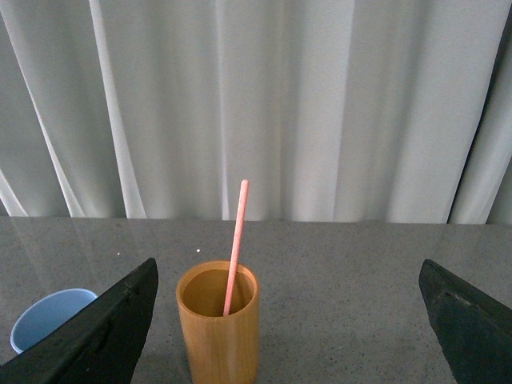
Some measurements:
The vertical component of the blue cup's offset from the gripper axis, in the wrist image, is 21 centimetres down.
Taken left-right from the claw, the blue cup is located 23 centimetres to the left.
